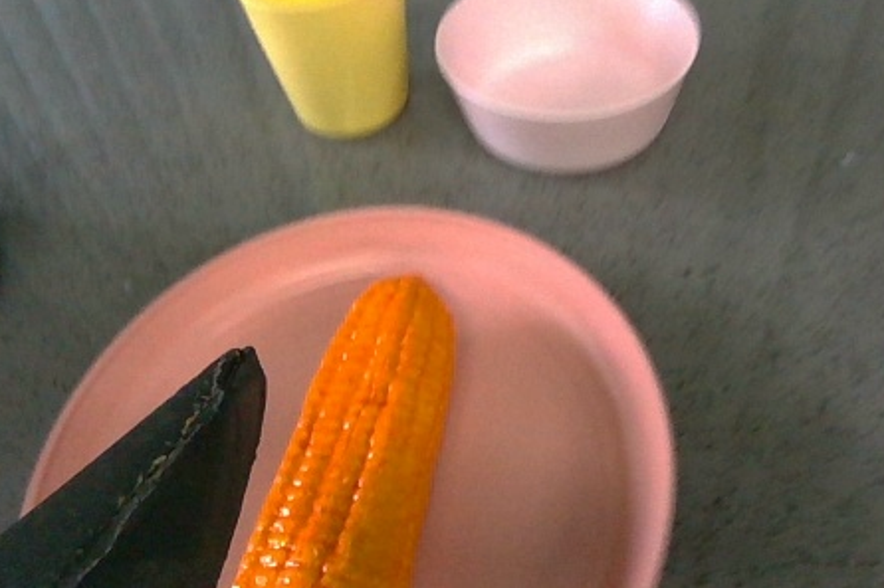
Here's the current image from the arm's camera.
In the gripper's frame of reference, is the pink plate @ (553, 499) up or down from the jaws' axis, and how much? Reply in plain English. Go 15 centimetres down.
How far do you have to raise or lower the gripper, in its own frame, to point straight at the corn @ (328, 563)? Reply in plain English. It's 12 centimetres down.
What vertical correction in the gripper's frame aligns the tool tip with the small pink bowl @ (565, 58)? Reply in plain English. It's 9 centimetres down in the gripper's frame.
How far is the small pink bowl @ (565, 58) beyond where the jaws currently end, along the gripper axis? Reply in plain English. 33 centimetres ahead.
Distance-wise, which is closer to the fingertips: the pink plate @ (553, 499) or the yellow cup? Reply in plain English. The pink plate is the nearer one.
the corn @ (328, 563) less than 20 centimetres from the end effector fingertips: yep
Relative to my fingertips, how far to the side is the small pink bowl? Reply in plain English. 3 centimetres to the right, approximately.
